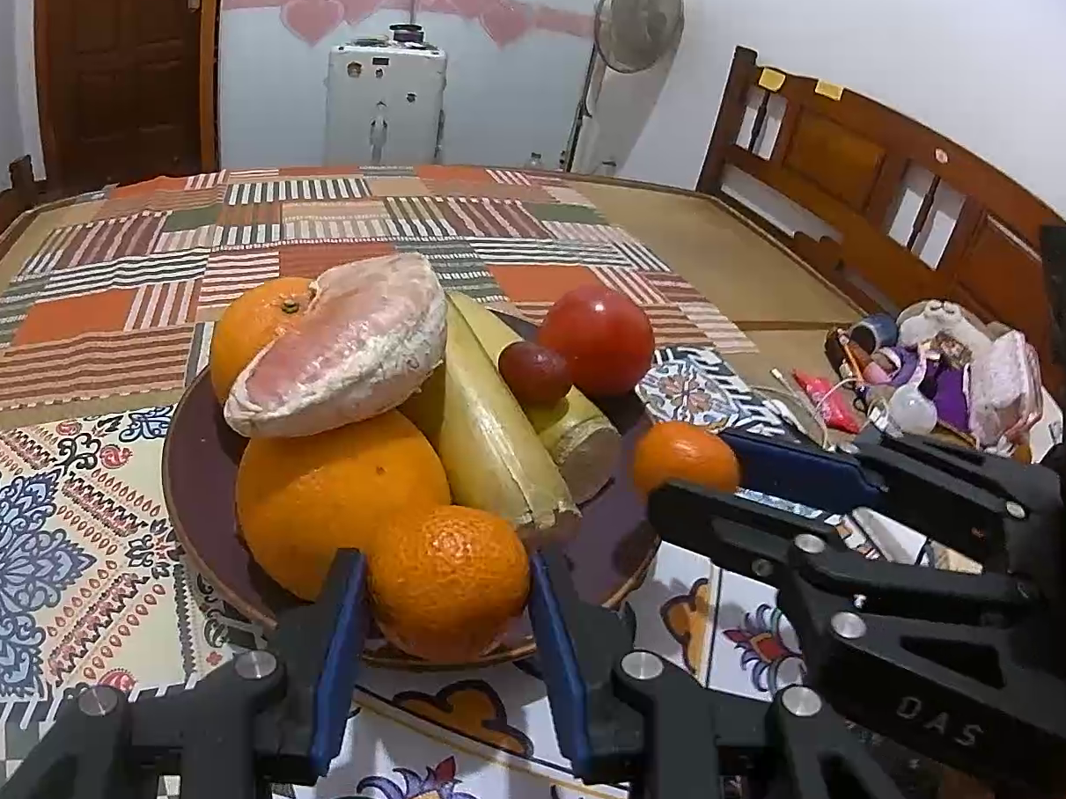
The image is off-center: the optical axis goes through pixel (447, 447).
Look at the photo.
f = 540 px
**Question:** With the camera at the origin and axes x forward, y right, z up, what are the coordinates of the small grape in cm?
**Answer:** (18.6, 2.8, 2.0)

